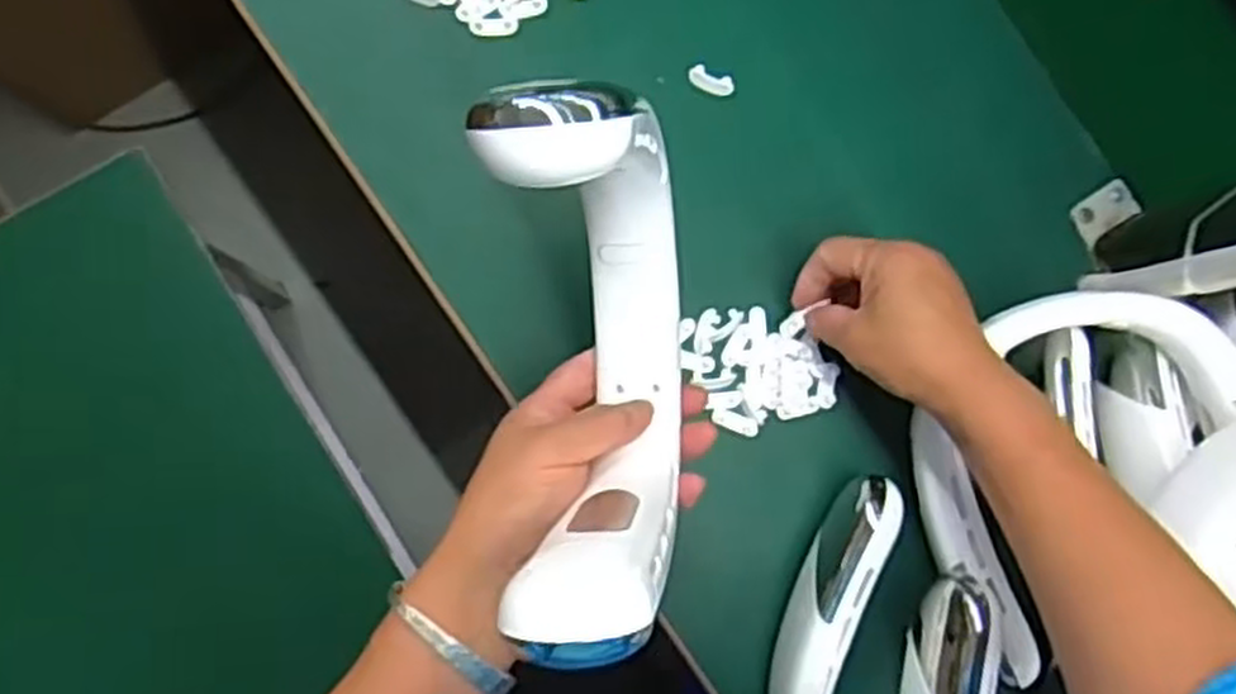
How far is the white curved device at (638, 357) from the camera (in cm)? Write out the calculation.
Opposite edges: (564, 80), (605, 665)
Physical size ≈ 23.0 cm
Apparent size = sqrt((605 - 564)^2 + (665 - 80)^2) = 586 px
Focal length ≈ 1000 px
Depth = focal length * physical size / apparent size = 1000 * 23.0 / 586 = 39.2 cm
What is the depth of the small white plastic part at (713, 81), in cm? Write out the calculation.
Opposite edges: (687, 71), (734, 91)
Physical size ≈ 3.1 cm
Apparent size = sqrt((734 - 687)^2 + (91 - 71)^2) = 51 px
Depth = focal length * physical size / apparent size = 1000 * 3.1 / 51 = 60.8 cm
